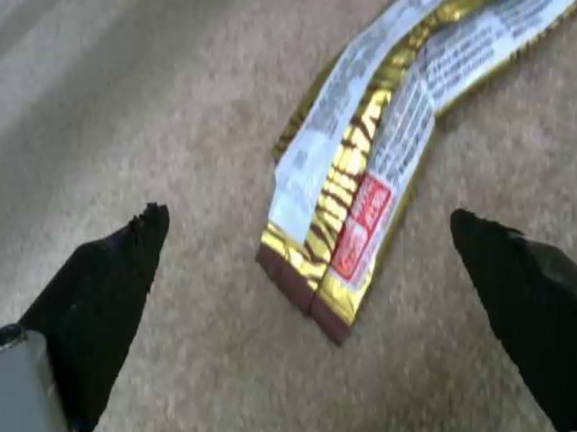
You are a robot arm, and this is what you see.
depth from camera for the flat dark-and-gold wrapper at (375, 147)
Reply in plain English.
=> Estimated at 5.7in.
depth from camera for the spot at pixel (87, 332)
Reply in plain English.
=> 3.0in from the camera.
The spot at pixel (350, 379) is less than 2in from camera, true?
=> no
What's the depth to the spot at pixel (103, 70)? Reply in plain English.
=> 10.2in from the camera.
As seen in the photo, which lies farther from the camera: the spot at pixel (522, 46) or the spot at pixel (34, 323)? Reply in plain English.
=> The spot at pixel (522, 46) is farther.
Report the depth value at the spot at pixel (292, 186). Reply in plain English.
=> Maybe 6.2in.
What distance is the spot at pixel (459, 380) from the camera at? Reply in plain English.
=> I'd say 4.9in.
